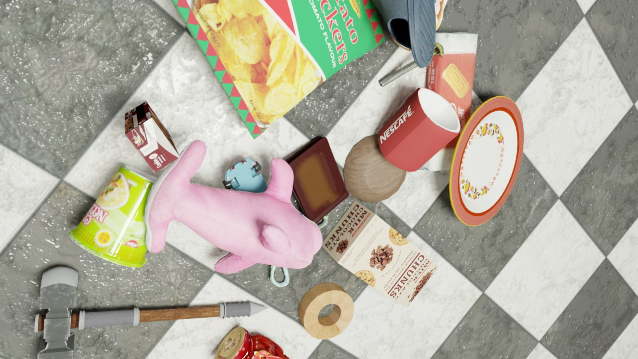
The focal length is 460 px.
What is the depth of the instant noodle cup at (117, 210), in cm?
58.7
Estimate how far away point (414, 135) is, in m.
0.663
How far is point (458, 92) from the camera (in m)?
0.731
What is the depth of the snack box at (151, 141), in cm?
54.3
